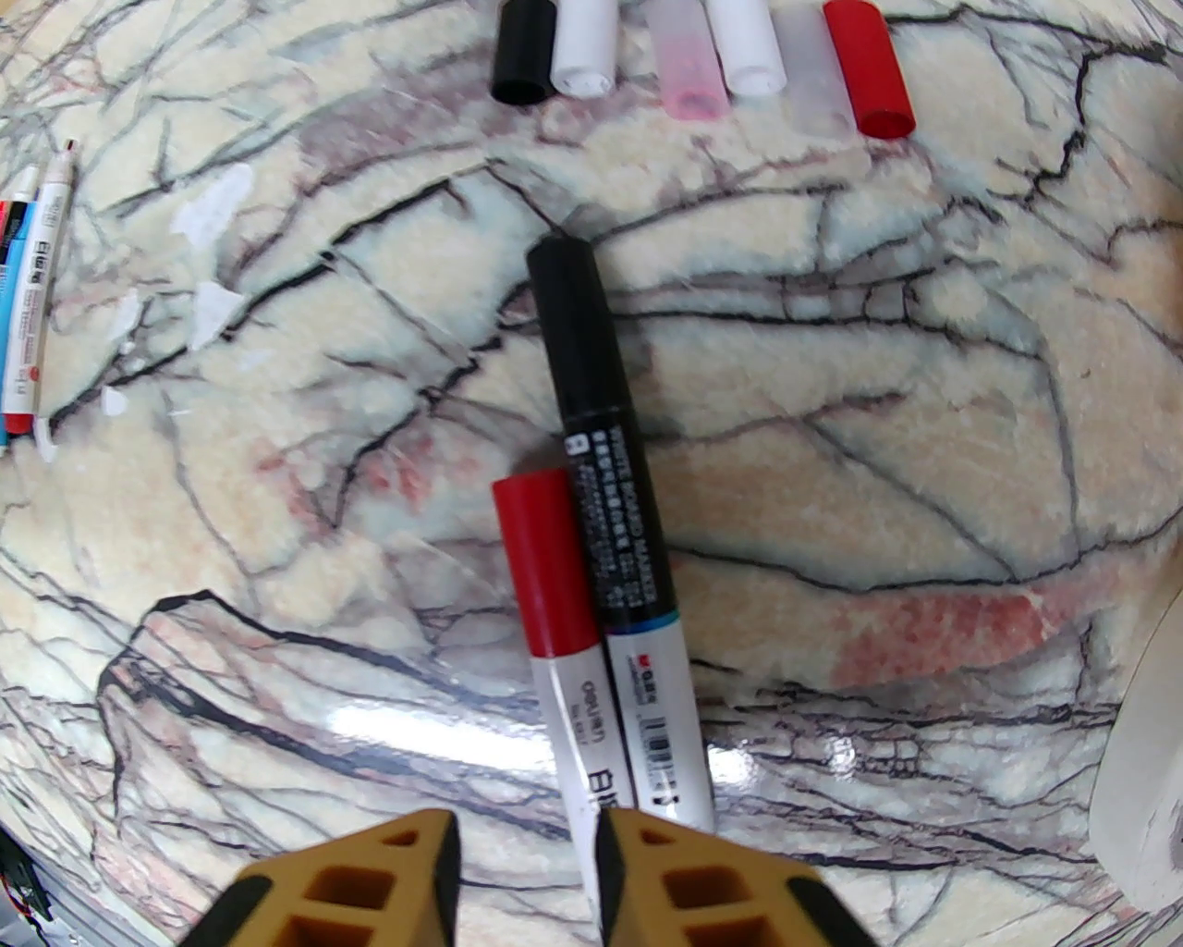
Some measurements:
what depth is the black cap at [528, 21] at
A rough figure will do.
It's roughly 5 inches from the lens.
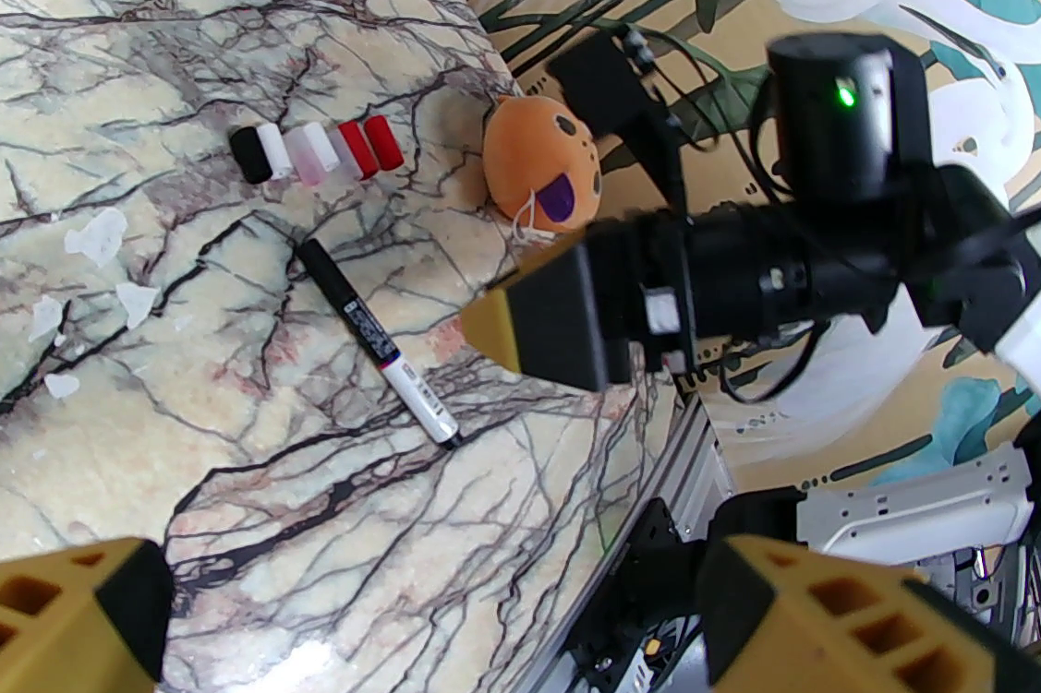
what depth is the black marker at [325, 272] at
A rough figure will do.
It's roughly 13 inches from the lens.
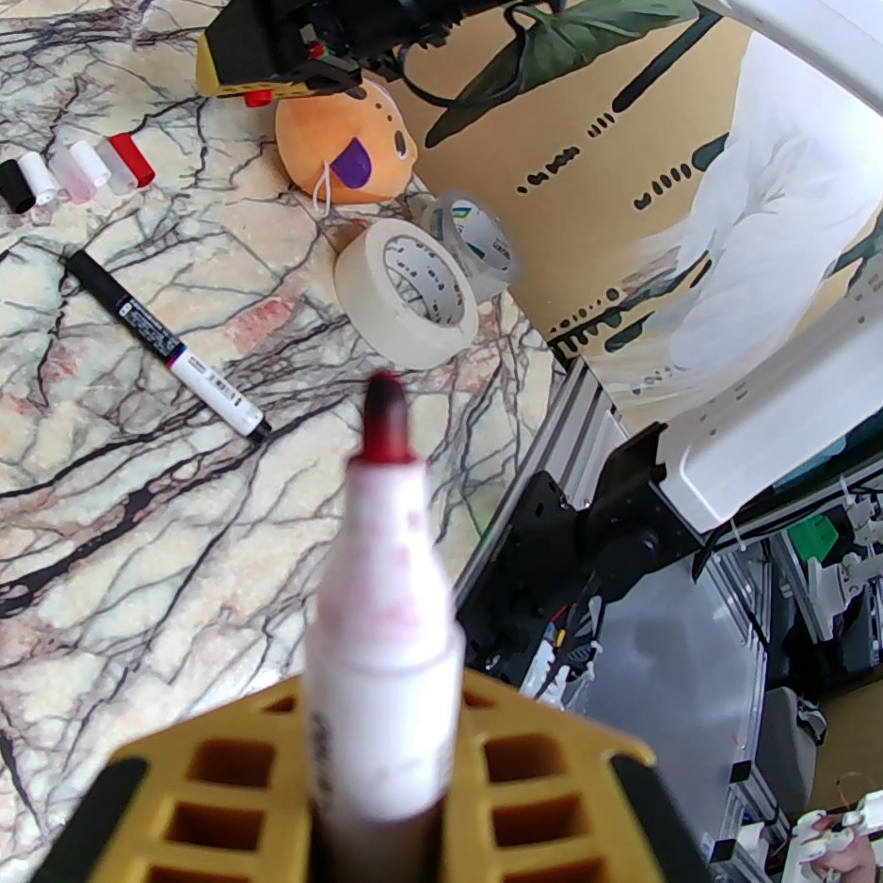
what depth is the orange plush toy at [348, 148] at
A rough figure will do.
It's roughly 16 inches from the lens.
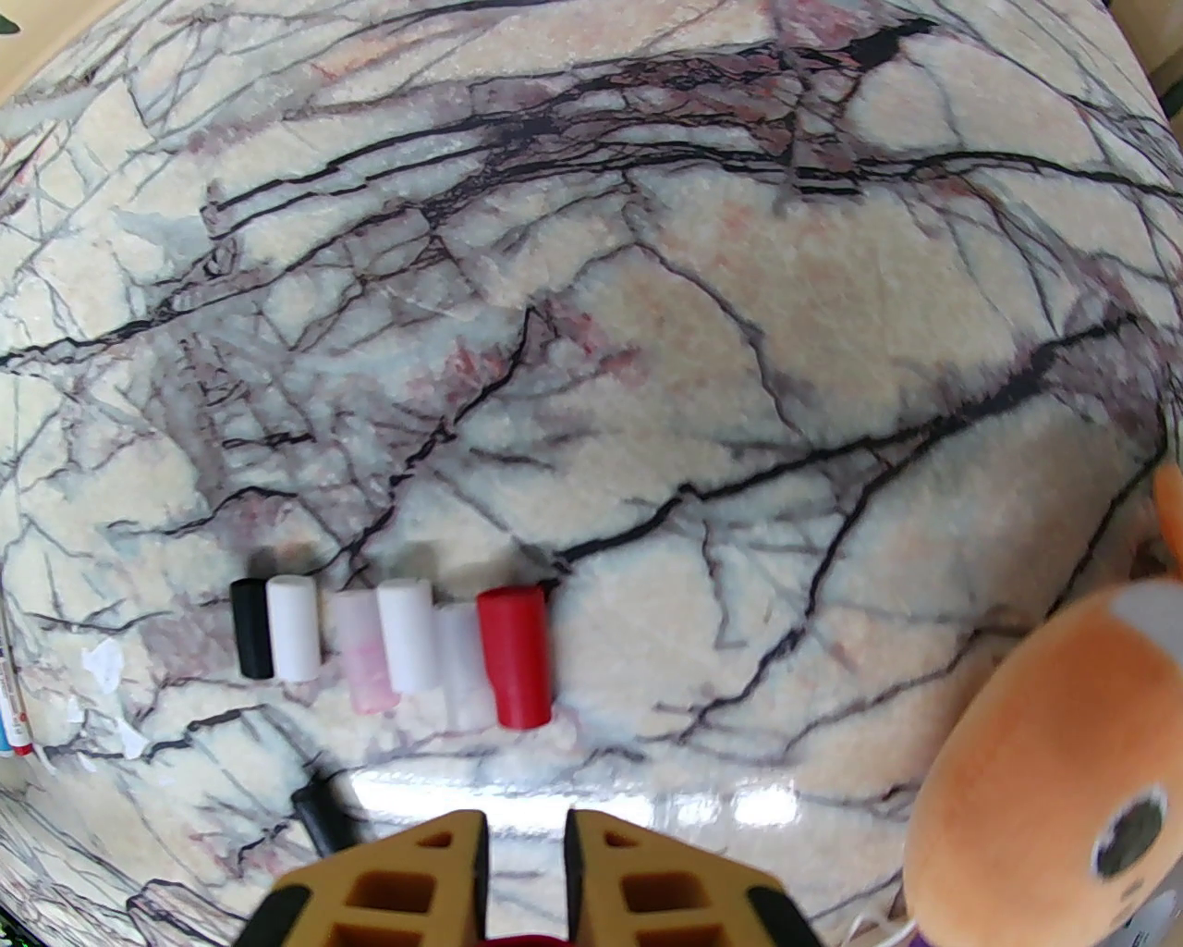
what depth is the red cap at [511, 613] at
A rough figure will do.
It's roughly 6 inches from the lens.
